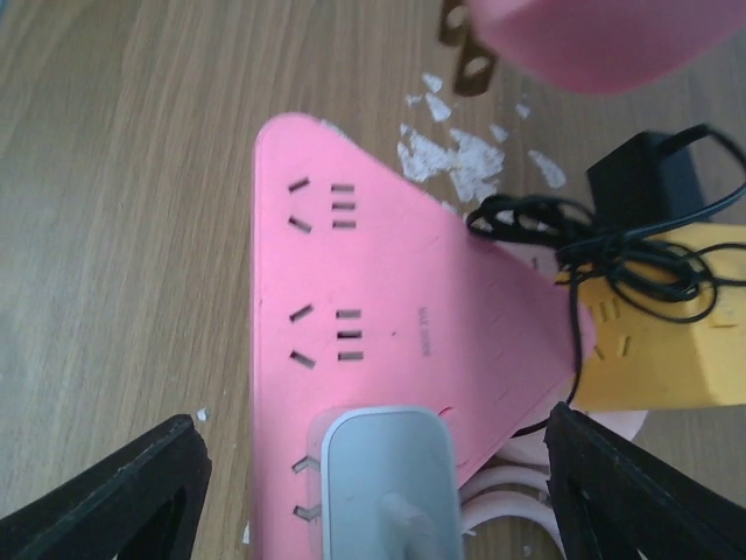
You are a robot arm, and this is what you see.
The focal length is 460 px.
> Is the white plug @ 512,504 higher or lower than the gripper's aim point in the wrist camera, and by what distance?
Looks like 3.5 in down.
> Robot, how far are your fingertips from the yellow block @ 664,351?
Estimated at 4.2 in.
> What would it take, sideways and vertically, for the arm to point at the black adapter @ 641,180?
Needs 4.2 in to the right and 1.1 in up to point at the black adapter @ 641,180.
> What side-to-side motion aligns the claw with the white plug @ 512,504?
2.1 in to the right, roughly.
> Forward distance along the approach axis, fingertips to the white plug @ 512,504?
Roughly 2.0 in.
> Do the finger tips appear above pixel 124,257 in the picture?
No.
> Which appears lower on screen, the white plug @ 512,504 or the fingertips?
The white plug @ 512,504 is lower in the 2D image.
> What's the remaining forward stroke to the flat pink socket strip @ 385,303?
Estimated 2.1 in.
